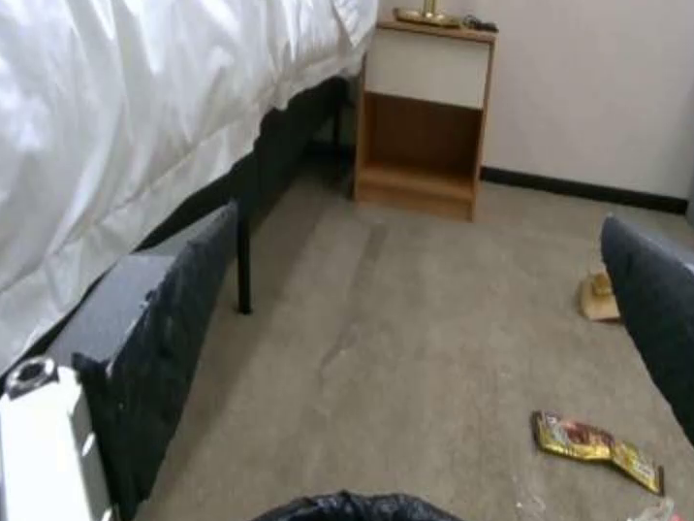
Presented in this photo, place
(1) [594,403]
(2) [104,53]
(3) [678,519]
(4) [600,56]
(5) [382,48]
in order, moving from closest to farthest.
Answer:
(2) [104,53] < (3) [678,519] < (1) [594,403] < (5) [382,48] < (4) [600,56]

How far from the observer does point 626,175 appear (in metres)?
1.71

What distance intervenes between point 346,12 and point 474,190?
1.925ft

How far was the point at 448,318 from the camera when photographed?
105.5 centimetres

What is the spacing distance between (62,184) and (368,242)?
99.5cm

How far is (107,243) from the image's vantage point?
0.44 metres

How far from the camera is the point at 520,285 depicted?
1199 mm

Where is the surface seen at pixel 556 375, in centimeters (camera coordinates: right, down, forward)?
(41.7, 17.2, 92.0)

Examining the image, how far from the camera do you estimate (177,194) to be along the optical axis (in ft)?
1.75

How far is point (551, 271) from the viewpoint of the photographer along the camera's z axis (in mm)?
1269

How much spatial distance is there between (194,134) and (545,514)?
61.1cm

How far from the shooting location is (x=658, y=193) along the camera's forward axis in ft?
5.58

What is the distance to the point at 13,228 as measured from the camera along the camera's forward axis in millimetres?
331

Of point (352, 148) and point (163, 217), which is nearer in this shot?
point (163, 217)

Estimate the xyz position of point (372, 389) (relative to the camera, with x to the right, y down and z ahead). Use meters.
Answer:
(0.047, 0.172, 0.857)

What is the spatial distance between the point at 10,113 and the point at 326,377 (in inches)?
24.87

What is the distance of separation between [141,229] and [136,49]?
0.424 ft

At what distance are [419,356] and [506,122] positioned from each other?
3.544 ft

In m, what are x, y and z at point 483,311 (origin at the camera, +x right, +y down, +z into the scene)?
(0.317, 0.089, 1.087)

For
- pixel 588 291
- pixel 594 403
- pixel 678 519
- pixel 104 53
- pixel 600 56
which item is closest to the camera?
pixel 104 53

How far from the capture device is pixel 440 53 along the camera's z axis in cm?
136.6

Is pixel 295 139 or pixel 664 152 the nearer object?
pixel 295 139

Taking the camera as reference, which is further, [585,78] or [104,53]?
[585,78]
